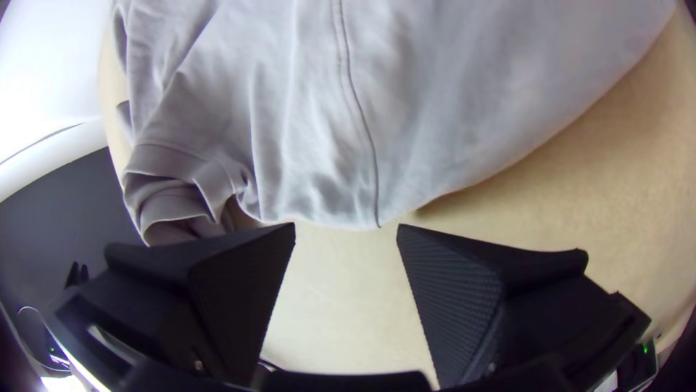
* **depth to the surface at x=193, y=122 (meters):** 0.140
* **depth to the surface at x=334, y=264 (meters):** 0.155
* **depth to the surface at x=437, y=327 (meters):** 0.063
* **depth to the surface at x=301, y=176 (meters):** 0.129
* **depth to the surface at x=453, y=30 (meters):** 0.080
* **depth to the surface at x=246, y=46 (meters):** 0.115
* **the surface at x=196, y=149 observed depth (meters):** 0.145
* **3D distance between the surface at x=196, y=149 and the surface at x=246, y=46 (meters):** 0.078
